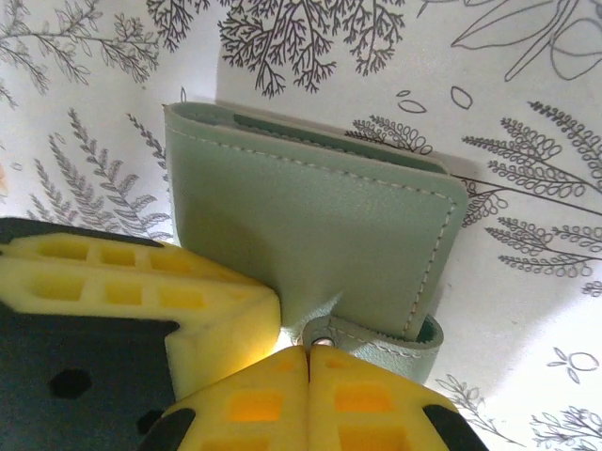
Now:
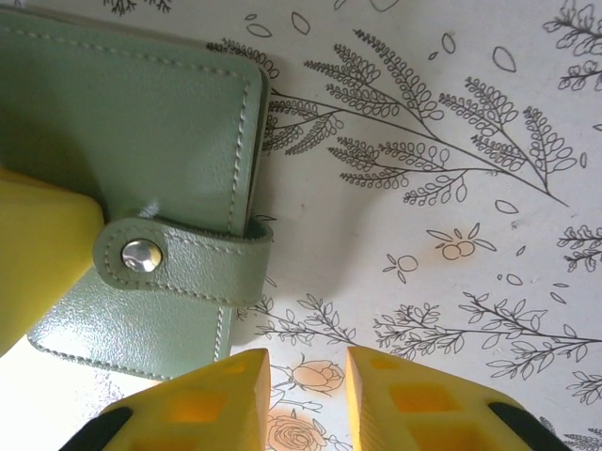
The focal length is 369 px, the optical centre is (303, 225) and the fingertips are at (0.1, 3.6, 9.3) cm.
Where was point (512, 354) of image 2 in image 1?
out of view
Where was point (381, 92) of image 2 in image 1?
[561, 170]
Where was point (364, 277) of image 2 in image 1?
[522, 369]
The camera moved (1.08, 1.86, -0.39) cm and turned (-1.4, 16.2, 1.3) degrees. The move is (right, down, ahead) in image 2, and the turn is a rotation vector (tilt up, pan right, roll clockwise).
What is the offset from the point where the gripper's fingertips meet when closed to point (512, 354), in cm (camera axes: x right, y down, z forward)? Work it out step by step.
Match in image 1: out of view, so can't triangulate
Estimated depth ≈ 11.8 cm
Right of the camera = (x - centre x) × depth / focal length = (512 - 303) × 11.8 / 369 = 6.7 cm
Down from the camera = (y - centre y) × depth / focal length = (354 - 225) × 11.8 / 369 = 4.1 cm
From the fingertips = (right, down, depth) - fingertips = (6.7, 4.1, 11.8) - (0.1, 3.6, 9.3) = (6.6, 0.5, 2.5) cm
Would the fingertips close on that exact spot? no
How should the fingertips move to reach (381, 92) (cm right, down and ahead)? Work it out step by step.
Match in image 1: (561, 170)
Lens distortion: small
Without the rotation = (561, 170) rotated by (1.4, -16.2, -1.3) degrees = (428, 165)
Parallax in y = 165 - 92 = 73 px
Pixels from centre = 165 - 225 = -60 px
Depth = (focal length × move down - pixels from centre × move ahead) / parallax = (369 × 1.86 - (-60) × (-0.39)) / 73 = (686.34 - 23.4) / 73 = 662.94 / 73 = 9.1 cm
Right of the camera = (x - centre x) × depth / focal length = (381 - 303) × 9.1 / 369 = 1.9 cm
Down from the camera = (y - centre y) × depth / focal length = (92 - 225) × 9.1 / 369 = -3.3 cm
From the fingertips = (right, down, depth) - fingertips = (1.9, -3.3, 9.1) - (0.1, 3.6, 9.3) = (1.8, -6.9, -0.2) cm
Would the fingertips close on that exact spot? no
